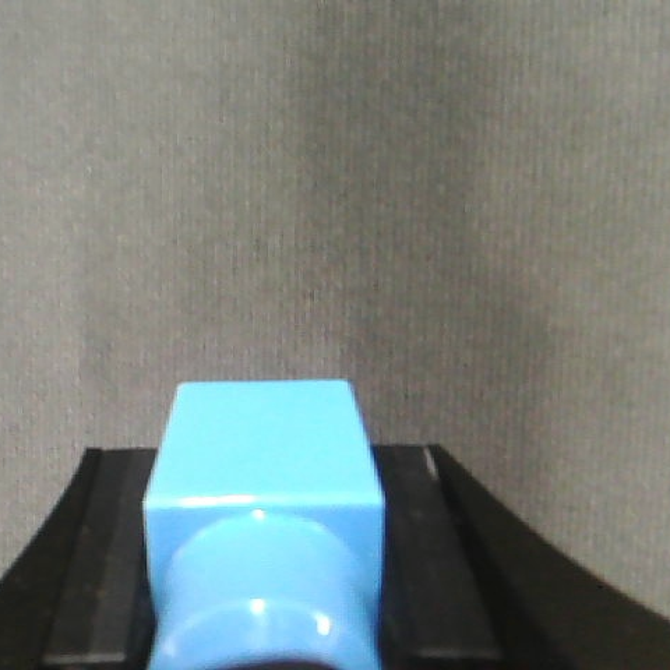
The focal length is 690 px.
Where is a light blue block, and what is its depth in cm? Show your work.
Position in the image: (265, 505)
Edge pixels: (145, 524), (383, 524)
Size in pixels = 383 - 145 = 238 px
Actual size ≈ 2.8 cm
Distance = focal length × actual size / size in pixels = 690 × 2.8 / 238 = 8.1 cm
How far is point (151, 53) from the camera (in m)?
0.21
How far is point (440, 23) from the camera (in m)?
0.20
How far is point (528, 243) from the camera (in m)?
0.20
